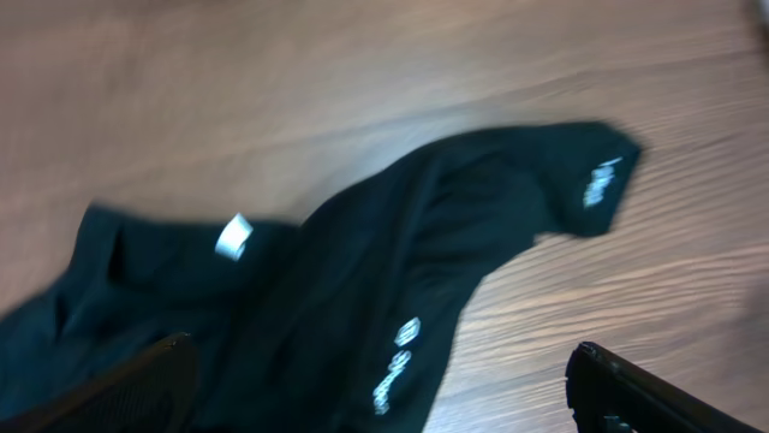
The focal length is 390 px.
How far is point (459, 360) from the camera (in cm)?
39.0
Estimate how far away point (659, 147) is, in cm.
41.9
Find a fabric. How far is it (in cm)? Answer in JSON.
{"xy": [319, 319], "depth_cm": 35.8}
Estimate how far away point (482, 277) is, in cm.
35.9
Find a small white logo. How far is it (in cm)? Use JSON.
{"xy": [604, 172], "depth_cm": 40.2}
